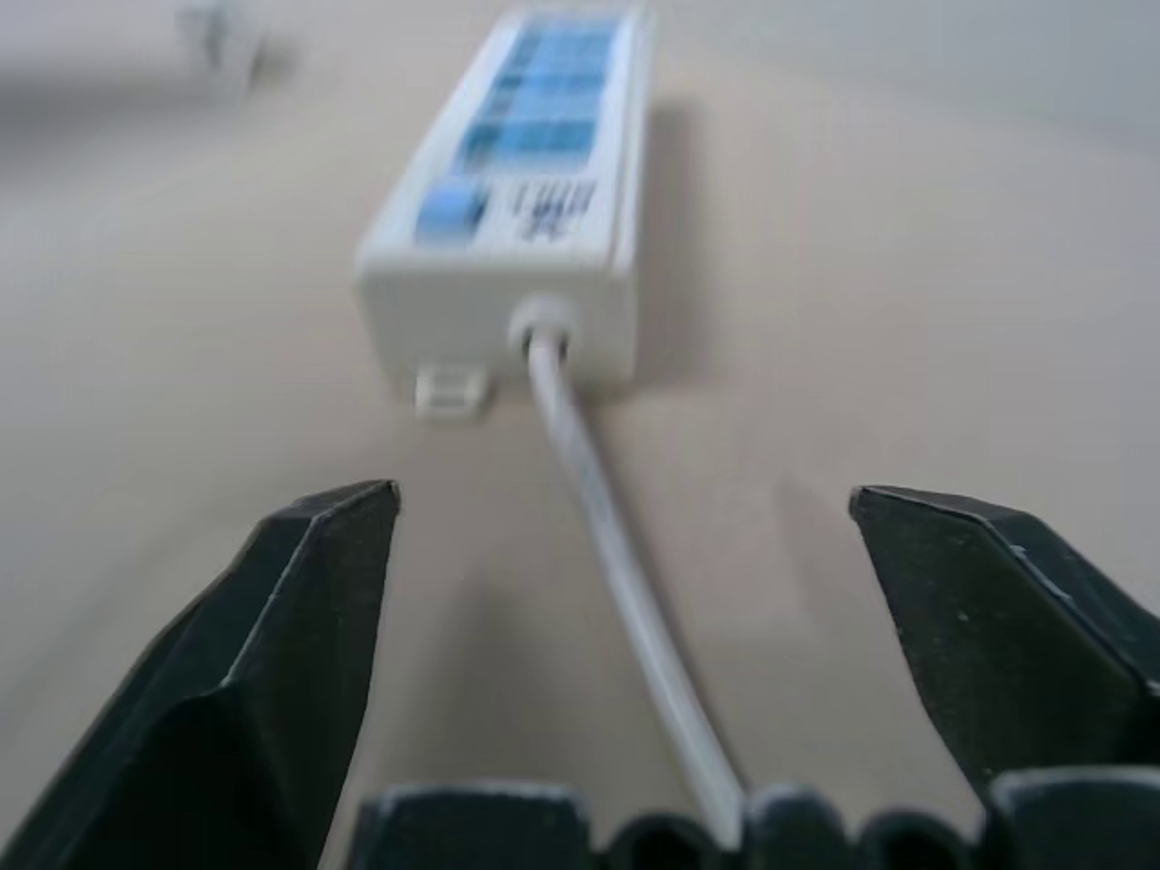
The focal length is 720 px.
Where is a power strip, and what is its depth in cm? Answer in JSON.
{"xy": [501, 236], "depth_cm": 15.8}
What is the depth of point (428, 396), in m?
0.176
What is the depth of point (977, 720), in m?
0.075
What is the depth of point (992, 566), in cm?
7.2
